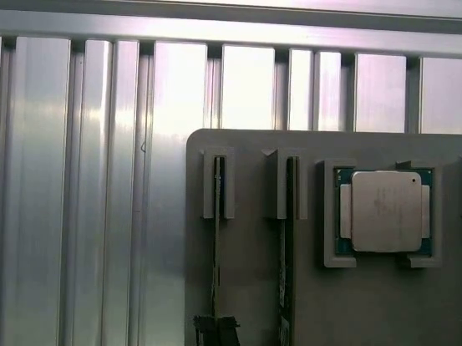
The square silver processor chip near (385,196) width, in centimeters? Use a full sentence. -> In reality, the square silver processor chip near (385,196) is 3.8 cm wide.
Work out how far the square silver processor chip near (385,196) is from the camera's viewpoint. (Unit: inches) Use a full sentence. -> The z-distance from the camera to the square silver processor chip near (385,196) is 6.8 in.
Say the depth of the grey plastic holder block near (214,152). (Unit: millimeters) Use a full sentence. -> The estimated depth of the grey plastic holder block near (214,152) from the camera is 164 mm.
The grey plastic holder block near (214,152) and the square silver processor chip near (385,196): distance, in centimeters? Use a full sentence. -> distance from the grey plastic holder block near (214,152) to the square silver processor chip near (385,196) is roughly 9.4 cm
